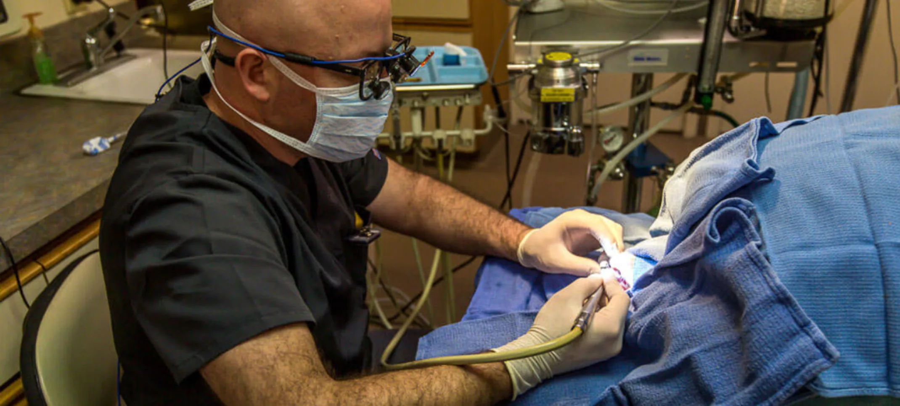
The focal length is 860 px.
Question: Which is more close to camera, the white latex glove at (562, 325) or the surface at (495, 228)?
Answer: the white latex glove at (562, 325)

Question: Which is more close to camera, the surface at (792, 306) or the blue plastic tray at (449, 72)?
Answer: the surface at (792, 306)

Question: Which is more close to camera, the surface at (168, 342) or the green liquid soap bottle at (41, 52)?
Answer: the surface at (168, 342)

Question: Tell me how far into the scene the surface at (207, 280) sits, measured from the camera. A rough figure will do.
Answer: 91cm

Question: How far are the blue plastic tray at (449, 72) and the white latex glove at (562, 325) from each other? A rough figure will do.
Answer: 63cm

